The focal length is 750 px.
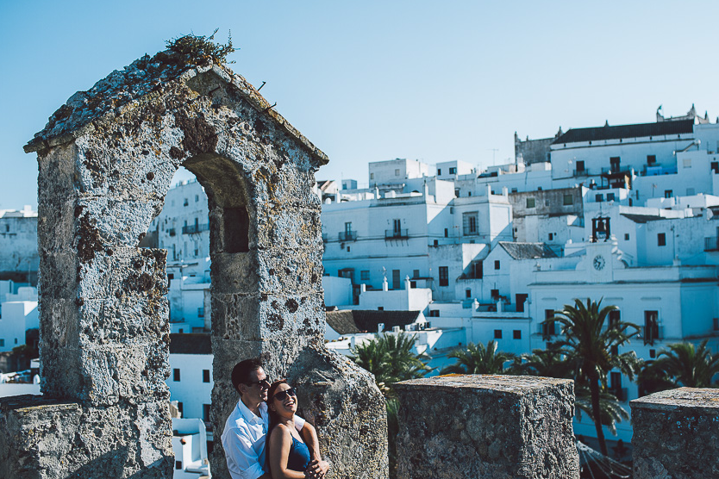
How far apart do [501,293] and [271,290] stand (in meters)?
31.8

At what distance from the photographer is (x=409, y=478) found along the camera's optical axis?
385 centimetres

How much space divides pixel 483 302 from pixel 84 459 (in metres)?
33.6

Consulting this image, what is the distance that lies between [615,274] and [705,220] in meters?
4.99

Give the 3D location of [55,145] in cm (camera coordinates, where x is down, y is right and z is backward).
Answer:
(-50, -160, -399)

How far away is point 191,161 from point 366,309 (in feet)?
104

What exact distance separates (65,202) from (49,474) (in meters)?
1.37

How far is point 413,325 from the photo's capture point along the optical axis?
105ft

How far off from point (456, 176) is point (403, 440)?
166 feet

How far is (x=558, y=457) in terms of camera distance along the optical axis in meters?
3.60

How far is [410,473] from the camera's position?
12.6 ft

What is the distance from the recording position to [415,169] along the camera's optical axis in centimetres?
5541

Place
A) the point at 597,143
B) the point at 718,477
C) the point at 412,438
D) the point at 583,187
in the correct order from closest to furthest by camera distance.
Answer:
1. the point at 718,477
2. the point at 412,438
3. the point at 583,187
4. the point at 597,143

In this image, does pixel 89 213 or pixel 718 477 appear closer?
pixel 718 477

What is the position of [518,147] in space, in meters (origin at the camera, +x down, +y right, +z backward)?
(-7.75, 13.44, -62.93)

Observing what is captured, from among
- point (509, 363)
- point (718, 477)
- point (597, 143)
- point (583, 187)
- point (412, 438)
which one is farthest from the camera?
point (597, 143)

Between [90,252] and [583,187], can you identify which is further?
[583,187]

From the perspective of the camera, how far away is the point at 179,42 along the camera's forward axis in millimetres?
4542

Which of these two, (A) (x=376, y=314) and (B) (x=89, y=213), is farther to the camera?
(A) (x=376, y=314)

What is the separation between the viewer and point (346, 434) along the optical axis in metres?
4.76

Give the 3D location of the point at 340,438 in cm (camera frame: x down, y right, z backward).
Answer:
(127, -12, -472)

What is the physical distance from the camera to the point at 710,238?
98.5ft

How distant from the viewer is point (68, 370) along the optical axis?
3.89 metres
